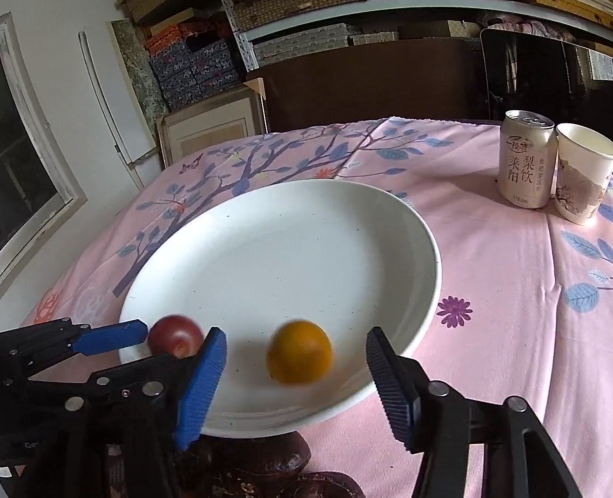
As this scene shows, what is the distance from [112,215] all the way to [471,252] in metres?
1.457

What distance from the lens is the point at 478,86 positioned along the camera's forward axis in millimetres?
741

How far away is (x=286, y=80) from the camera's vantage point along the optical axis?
1.009 meters

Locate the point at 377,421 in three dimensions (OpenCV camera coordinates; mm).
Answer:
(41, 96, 137)

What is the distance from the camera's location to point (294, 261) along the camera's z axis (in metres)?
0.249

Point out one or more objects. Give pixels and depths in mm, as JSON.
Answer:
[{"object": "red fruit", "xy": [175, 336], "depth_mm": 166}, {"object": "drink can", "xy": [526, 159], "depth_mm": 199}, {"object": "yellow-orange fruit", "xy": [299, 351], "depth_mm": 146}]

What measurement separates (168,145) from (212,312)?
4.541 ft

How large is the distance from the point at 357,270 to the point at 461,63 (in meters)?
0.956

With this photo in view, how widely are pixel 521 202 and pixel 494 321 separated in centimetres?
14.7

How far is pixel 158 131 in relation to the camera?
1277 millimetres

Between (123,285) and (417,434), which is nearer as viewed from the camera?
(417,434)

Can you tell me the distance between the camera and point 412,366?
0.086m

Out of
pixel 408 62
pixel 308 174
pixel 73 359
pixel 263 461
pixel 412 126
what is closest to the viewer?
pixel 263 461

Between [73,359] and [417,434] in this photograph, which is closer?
[417,434]

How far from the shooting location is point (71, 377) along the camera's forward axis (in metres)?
0.205

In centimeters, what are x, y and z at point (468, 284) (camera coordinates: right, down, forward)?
(12.1, 2.5, 18.8)

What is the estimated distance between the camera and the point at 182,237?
28.2cm

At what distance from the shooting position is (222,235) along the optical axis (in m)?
0.296
